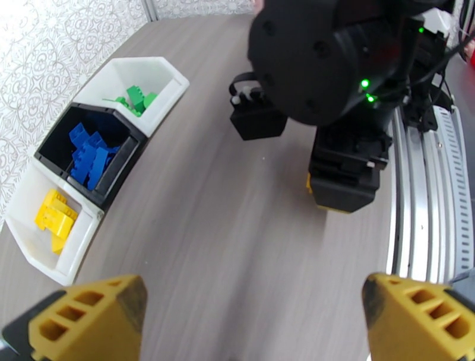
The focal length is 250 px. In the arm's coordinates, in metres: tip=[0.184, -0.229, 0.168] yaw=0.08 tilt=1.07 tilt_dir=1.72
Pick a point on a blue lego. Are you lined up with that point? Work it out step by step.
Blue lego: pixel (98, 167)
Spot straight below the gripper: (268, 309)
Offset right in the image ≈ -0.218 m
Offset up in the image ≈ 0.158 m
Image right, in the arm's axes = (cos(yaw), sin(yaw)) = (cos(0.08), sin(0.08)) = (0.997, 0.080)
Image up, in the arm's axes = (-sin(yaw), cos(yaw)) = (-0.080, 0.997)
Move = offset right * image right + offset up * image up = -0.218 * (0.997, 0.080) + 0.158 * (-0.080, 0.997) = (-0.230, 0.140) m
Goal = tip + move = (0.184, -0.229) + (-0.230, 0.140) = (-0.046, -0.089) m
Distance to move = sqrt((-0.230)^2 + 0.140^2) = 0.269 m
Lined up (within 0.02 m)? 0.269 >= 0.02, so no
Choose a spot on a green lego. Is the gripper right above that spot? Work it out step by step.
Green lego: pixel (134, 92)
Spot straight below the gripper: (268, 309)
Offset right in the image ≈ -0.215 m
Offset up in the image ≈ 0.322 m
Image right, in the arm's axes = (cos(yaw), sin(yaw)) = (cos(0.08), sin(0.08)) = (0.997, 0.080)
Image up, in the arm's axes = (-sin(yaw), cos(yaw)) = (-0.080, 0.997)
Move = offset right * image right + offset up * image up = -0.215 * (0.997, 0.080) + 0.322 * (-0.080, 0.997) = (-0.240, 0.304) m
Goal = tip + move = (0.184, -0.229) + (-0.240, 0.304) = (-0.056, 0.075) m
Distance to move = sqrt((-0.240)^2 + 0.304^2) = 0.387 m
Lined up (within 0.02 m)? 0.387 >= 0.02, so no
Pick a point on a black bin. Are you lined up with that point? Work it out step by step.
Black bin: pixel (117, 132)
Spot straight below the gripper: (268, 309)
Offset right in the image ≈ -0.214 m
Offset up in the image ≈ 0.229 m
Image right, in the arm's axes = (cos(yaw), sin(yaw)) = (cos(0.08), sin(0.08)) = (0.997, 0.080)
Image up, in the arm's axes = (-sin(yaw), cos(yaw)) = (-0.080, 0.997)
Move = offset right * image right + offset up * image up = -0.214 * (0.997, 0.080) + 0.229 * (-0.080, 0.997) = (-0.232, 0.211) m
Goal = tip + move = (0.184, -0.229) + (-0.232, 0.211) = (-0.048, -0.018) m
Distance to move = sqrt((-0.232)^2 + 0.211^2) = 0.314 m
Lined up (within 0.02 m)? 0.314 >= 0.02, so no
